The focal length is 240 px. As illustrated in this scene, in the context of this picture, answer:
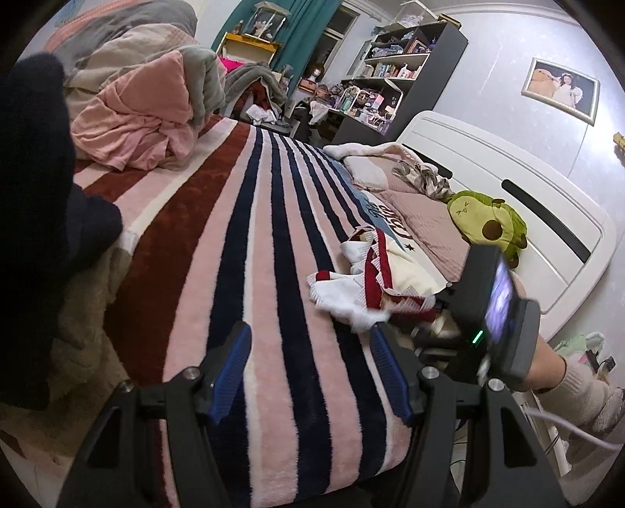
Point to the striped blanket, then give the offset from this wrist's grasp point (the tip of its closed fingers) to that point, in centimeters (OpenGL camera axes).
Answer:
[242,242], offset (-9.6, 6.5, -19.6)

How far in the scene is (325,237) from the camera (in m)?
0.461

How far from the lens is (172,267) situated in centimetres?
23.2

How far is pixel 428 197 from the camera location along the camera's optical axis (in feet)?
2.974

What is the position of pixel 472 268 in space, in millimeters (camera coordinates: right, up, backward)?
(115, -3, -144)

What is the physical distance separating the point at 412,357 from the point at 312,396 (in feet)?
0.452

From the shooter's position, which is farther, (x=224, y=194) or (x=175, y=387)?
(x=224, y=194)

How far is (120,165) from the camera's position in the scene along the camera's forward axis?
11.89 inches

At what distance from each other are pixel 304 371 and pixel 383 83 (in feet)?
7.877

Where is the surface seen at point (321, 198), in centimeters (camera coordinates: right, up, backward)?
(2.8, 18.1, -64.6)

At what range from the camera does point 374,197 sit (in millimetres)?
917

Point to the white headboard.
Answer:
(527, 187)

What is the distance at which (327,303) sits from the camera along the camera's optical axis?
0.283 m

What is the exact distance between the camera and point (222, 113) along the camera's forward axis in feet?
5.302

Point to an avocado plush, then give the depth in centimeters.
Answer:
(488, 222), 72.0 centimeters

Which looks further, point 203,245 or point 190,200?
point 190,200

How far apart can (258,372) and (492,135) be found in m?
1.409

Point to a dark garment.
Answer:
(35, 176)

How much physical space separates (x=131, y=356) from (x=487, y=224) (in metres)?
1.020

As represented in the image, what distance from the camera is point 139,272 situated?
20.2 cm

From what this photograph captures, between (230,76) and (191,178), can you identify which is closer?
(191,178)
